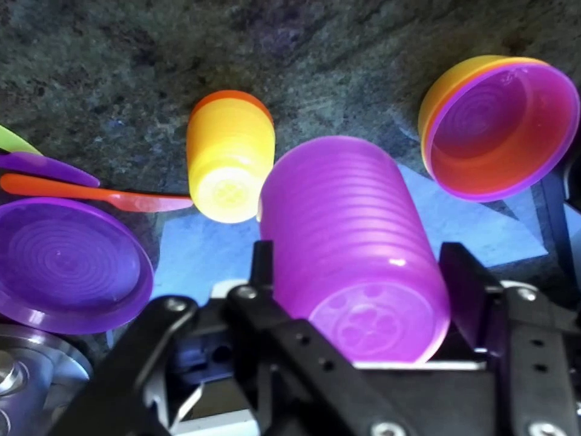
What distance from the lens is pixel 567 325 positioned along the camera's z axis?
120mm

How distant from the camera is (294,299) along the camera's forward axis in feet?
0.480

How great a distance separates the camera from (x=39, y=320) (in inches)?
19.22

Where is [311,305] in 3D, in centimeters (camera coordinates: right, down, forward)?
(0.7, 2.8, 14.4)

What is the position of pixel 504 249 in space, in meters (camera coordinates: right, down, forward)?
(0.247, 0.037, 0.524)

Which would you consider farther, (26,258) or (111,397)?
(26,258)

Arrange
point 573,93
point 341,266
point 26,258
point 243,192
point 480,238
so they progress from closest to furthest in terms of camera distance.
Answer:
point 341,266
point 243,192
point 573,93
point 26,258
point 480,238

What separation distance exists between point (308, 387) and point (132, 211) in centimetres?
38.5

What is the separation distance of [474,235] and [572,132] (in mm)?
169

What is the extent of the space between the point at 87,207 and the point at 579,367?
397 millimetres

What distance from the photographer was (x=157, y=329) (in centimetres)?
10.3

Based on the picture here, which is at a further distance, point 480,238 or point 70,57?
point 480,238

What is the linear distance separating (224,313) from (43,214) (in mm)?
374

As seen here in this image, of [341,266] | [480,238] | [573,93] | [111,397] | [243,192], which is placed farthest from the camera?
[480,238]

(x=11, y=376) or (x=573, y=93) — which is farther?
(x=11, y=376)

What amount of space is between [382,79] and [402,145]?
0.071 m

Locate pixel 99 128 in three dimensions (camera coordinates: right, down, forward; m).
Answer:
(-0.166, -0.078, 0.380)

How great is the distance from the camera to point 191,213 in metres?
0.445

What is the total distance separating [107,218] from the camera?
1.362 feet

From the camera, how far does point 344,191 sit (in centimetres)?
17.2

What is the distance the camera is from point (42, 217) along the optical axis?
42.4 centimetres

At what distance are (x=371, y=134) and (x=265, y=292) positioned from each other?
0.316 m

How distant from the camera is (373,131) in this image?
0.411 m
